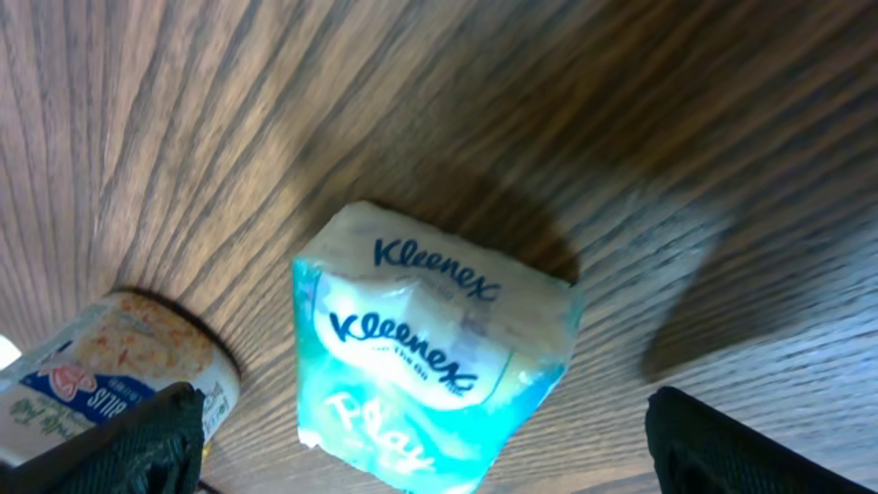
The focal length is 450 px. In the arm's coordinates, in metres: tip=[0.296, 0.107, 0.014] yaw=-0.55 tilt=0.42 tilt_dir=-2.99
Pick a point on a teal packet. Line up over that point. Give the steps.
Teal packet: pixel (436, 327)
Where the gripper would land: (434, 408)
Error right in the picture ≈ 0.001 m
Error up in the picture ≈ 0.027 m
Picture right, in the arm's axes = (cos(yaw), sin(yaw)) = (cos(-0.55), sin(-0.55)) = (0.853, -0.523)
Picture up, in the arm's axes = (-sin(yaw), cos(yaw)) = (0.523, 0.853)
Move = error right * picture right + error up * picture up = 0.001 * (0.853, -0.523) + 0.027 * (0.523, 0.853) = (0.015, 0.023) m
New position = tip + move = (0.296, 0.107) + (0.015, 0.023) = (0.311, 0.130) m
Length of the move = sqrt(0.015^2 + 0.023^2) = 0.027 m
Already lined up (within 0.02 m)? 0.027 >= 0.02, so no
